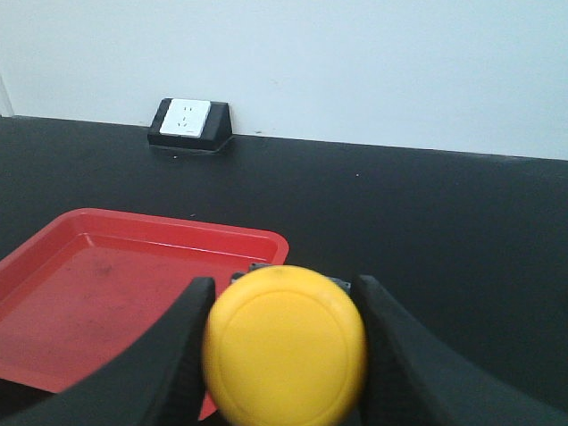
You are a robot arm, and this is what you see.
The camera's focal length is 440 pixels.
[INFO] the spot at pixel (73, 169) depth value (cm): 81.2
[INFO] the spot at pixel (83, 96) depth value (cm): 98.7
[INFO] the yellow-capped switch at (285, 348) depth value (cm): 9.9
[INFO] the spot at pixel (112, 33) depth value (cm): 88.3
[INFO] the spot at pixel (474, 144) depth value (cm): 80.6
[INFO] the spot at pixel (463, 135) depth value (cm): 80.3
